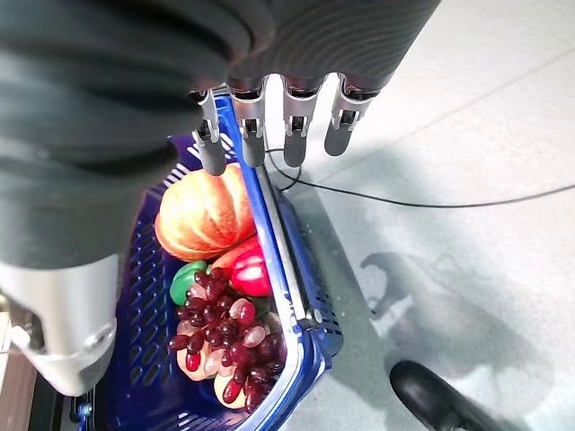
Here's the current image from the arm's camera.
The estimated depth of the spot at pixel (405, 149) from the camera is 25.6 in.
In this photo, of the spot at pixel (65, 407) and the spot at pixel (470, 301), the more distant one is the spot at pixel (470, 301).
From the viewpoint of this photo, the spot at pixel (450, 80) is 26.0 in away.
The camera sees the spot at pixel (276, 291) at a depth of 9.9 in.
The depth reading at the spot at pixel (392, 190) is 24.8 in.
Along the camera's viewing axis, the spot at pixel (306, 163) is 30.1 in out.
